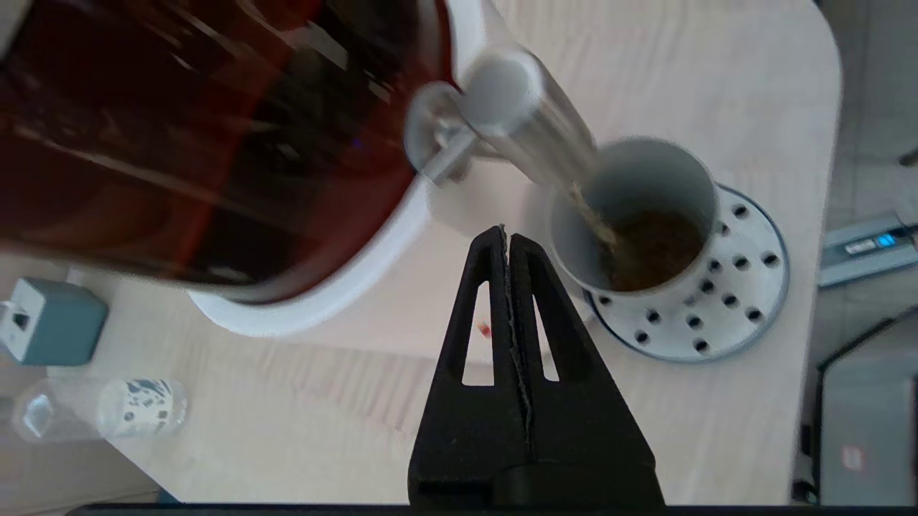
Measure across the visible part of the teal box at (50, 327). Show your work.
Actual size: about 14.7 cm
Edges: (46, 365), (57, 281)
Size in the image = sqrt((57 - 46)^2 + (365 - 281)^2) = 85 px
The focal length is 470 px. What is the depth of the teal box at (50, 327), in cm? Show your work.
Distance from the camera = focal length * actual size / size in the image = 470 * 14.7 / 85 = 81.3 cm
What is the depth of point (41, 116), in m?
0.115
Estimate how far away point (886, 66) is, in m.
0.875
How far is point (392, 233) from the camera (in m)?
0.176
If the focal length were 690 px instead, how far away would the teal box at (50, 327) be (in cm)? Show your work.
Distance from the camera = focal length * actual size / size in the image = 690 * 14.7 / 85 = 119.3 cm
